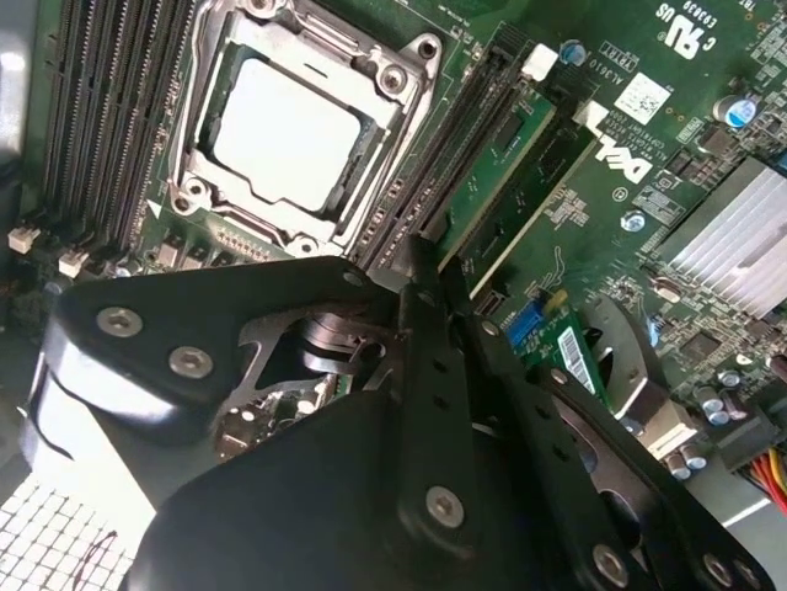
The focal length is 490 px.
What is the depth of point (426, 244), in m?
0.164
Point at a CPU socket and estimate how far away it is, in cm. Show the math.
Location: (301, 117)
Endpoints: (187, 97), (402, 155)
Size in pixels = √((402 − 187)² + (155 − 97)²) = 223 px
Actual size ≈ 7.6 cm
Depth = focal length × actual size ÷ size in pixels = 490 × 7.6 ÷ 223 = 16.7 cm
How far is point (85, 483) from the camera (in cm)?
7.6
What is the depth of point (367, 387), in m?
0.109
